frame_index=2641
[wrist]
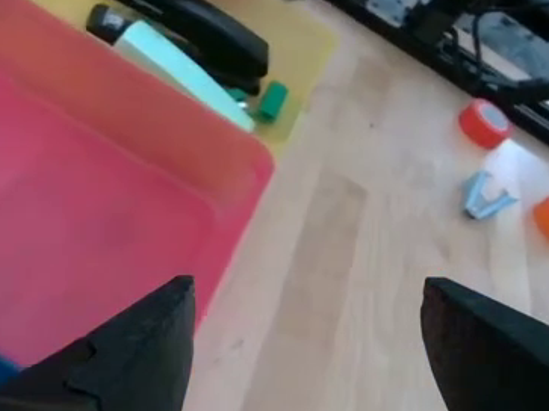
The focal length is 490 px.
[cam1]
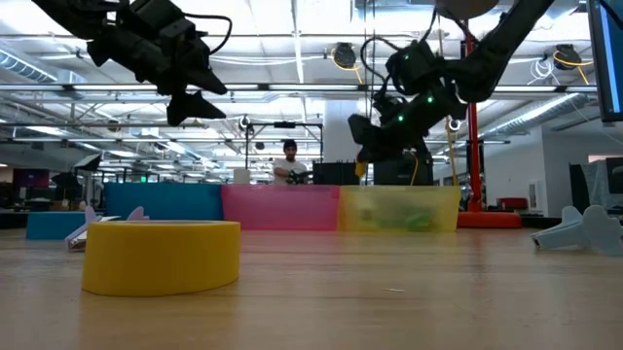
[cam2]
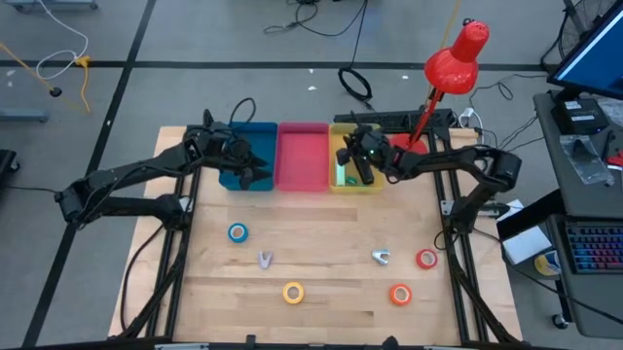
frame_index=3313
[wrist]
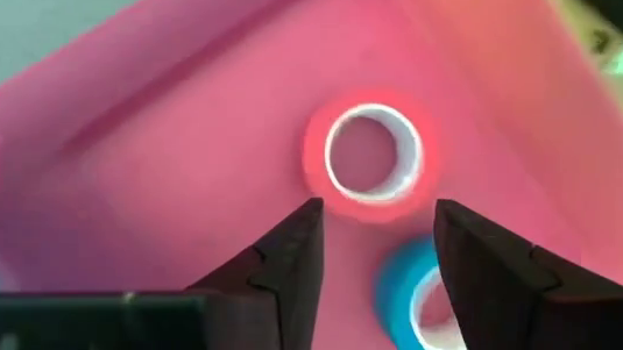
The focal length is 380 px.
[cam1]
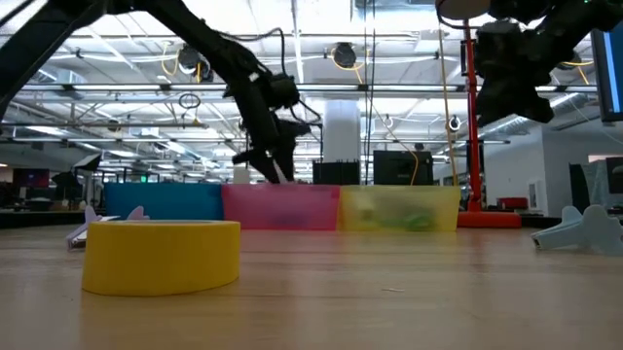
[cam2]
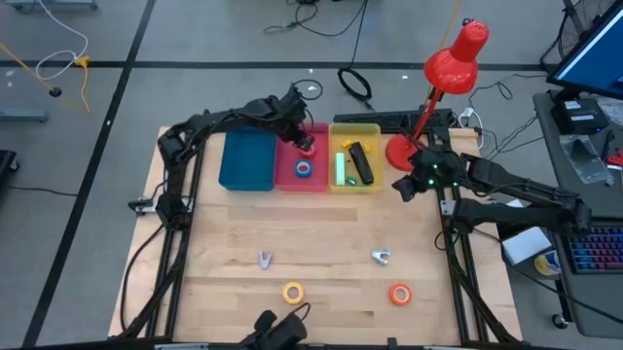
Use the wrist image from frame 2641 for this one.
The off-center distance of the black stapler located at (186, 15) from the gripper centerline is 3 inches to the left.
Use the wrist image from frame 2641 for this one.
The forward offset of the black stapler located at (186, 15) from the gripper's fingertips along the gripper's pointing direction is 13 inches.
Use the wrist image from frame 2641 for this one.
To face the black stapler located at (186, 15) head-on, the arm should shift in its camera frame up.
